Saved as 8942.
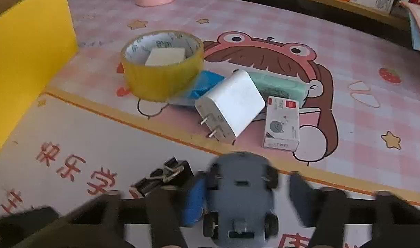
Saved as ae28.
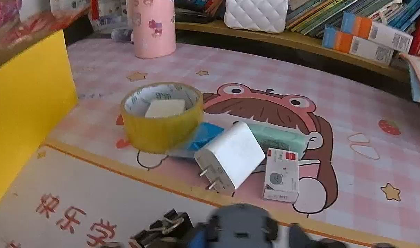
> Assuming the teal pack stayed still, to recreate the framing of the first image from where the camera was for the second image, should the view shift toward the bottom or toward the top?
Toward the bottom.
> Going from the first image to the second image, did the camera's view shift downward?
No.
